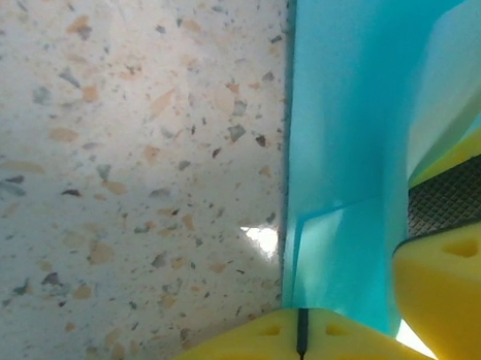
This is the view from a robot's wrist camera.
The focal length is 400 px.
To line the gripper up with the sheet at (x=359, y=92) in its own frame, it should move 12 mm right and 51 mm up.
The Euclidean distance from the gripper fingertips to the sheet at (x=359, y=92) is 56 mm.
